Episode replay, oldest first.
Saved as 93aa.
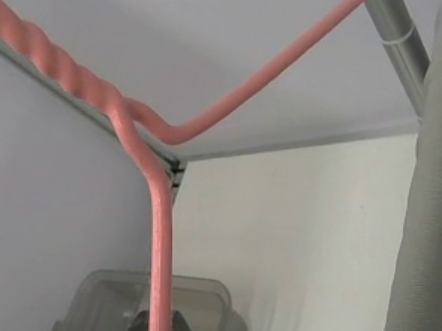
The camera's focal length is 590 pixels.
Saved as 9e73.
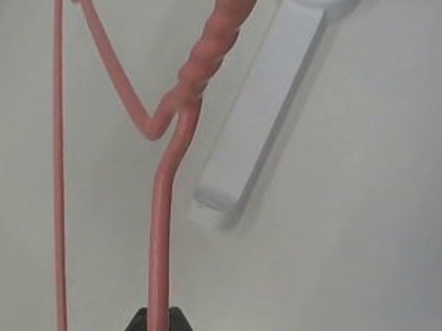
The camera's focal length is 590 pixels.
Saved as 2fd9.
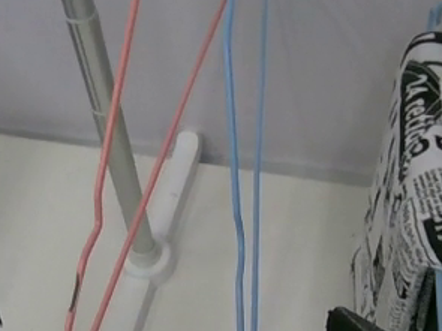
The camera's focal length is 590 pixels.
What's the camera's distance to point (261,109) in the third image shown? 67.2 centimetres
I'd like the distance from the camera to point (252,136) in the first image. 91.2 centimetres
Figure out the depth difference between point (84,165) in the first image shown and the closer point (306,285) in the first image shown 20.0 centimetres
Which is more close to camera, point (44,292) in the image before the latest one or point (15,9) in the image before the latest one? point (44,292) in the image before the latest one
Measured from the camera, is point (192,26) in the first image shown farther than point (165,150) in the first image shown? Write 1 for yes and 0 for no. 0
